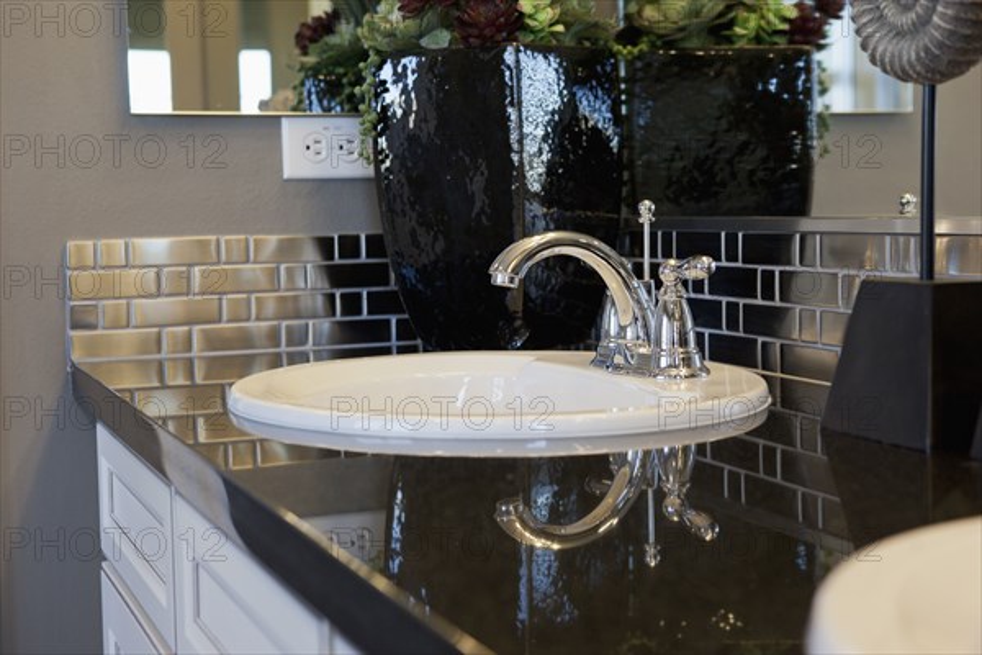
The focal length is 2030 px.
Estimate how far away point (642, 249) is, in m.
2.279
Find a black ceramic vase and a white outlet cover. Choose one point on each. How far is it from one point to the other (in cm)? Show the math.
Black ceramic vase: at (496, 185), depth ≈ 214.6 cm
White outlet cover: at (323, 148), depth ≈ 235.3 cm
Difference in the image plane ≈ 20.9 cm
Depth difference = 235.3 - 214.6 = 20.7 cm
Straight-line distance = √(difference in the image plane² + depth difference²) = √(20.9² + 20.7²) = 29.4 cm
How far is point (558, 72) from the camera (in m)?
2.157
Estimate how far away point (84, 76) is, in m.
2.276
